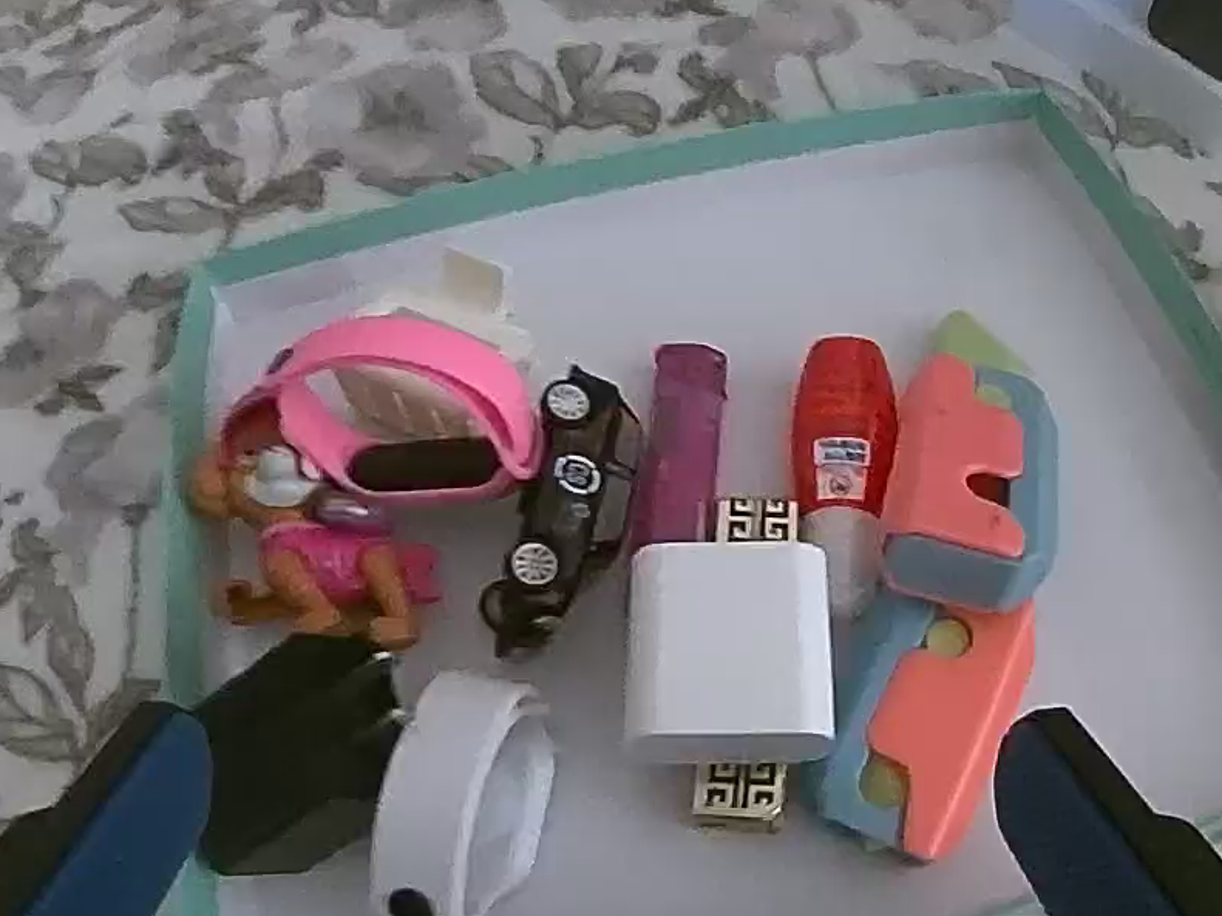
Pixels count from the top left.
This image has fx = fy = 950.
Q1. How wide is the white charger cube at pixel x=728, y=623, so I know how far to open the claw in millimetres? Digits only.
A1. 40

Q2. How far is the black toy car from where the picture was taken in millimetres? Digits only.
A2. 220

